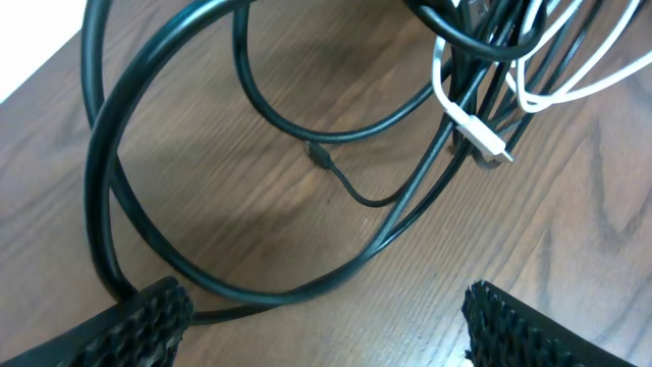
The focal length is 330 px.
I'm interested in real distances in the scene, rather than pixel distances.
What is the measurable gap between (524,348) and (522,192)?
0.786 ft

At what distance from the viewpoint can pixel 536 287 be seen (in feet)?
0.82

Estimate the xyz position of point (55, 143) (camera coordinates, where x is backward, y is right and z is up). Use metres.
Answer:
(-0.331, -0.276, 0.041)

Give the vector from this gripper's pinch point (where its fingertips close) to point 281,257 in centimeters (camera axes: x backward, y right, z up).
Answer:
(-17.9, -3.7, -2.7)

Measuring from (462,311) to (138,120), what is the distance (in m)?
0.34

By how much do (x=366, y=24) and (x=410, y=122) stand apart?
0.416ft

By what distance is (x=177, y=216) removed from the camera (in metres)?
0.29

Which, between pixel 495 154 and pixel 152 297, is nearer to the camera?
pixel 152 297

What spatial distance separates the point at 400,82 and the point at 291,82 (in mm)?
109

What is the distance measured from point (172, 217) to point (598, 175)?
0.37 metres

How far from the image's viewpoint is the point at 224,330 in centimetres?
25.7

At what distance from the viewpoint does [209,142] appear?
12.51 inches

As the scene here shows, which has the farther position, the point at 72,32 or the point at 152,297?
the point at 72,32

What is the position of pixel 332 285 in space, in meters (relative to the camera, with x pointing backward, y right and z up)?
(-0.260, 0.003, -0.080)

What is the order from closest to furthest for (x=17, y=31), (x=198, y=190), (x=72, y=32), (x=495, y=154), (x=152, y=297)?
(x=152, y=297), (x=495, y=154), (x=198, y=190), (x=17, y=31), (x=72, y=32)

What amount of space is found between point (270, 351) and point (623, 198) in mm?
309

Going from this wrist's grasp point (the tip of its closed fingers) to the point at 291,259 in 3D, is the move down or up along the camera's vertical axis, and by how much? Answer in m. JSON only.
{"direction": "down", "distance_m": 0.029}

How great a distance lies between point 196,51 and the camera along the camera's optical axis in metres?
0.36

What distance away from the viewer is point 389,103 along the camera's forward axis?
0.32 meters

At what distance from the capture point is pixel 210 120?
326 millimetres

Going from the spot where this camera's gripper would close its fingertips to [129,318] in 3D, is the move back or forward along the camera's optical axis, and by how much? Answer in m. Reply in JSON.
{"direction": "back", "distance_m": 0.023}

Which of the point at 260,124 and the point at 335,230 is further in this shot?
the point at 260,124

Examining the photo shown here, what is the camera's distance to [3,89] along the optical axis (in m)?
0.35

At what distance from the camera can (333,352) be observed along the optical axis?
246mm

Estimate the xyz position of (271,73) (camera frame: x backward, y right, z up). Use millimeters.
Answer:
(-340, -58, 113)

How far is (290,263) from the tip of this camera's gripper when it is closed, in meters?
0.18

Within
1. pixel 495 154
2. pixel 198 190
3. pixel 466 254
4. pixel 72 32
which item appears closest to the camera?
pixel 495 154
